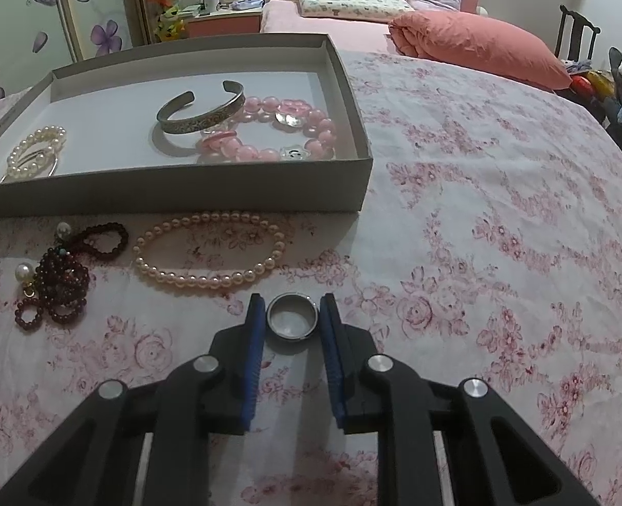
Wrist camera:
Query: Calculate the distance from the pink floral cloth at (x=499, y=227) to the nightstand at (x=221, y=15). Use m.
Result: 1.908 meters
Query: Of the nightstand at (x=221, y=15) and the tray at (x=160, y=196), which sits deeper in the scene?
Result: the nightstand
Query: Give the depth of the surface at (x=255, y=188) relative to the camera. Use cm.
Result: 14.4 centimeters
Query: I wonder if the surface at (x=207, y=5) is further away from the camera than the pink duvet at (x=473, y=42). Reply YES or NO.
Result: YES
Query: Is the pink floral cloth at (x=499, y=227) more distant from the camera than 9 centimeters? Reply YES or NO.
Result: YES
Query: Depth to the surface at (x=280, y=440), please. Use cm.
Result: 10.1 centimeters
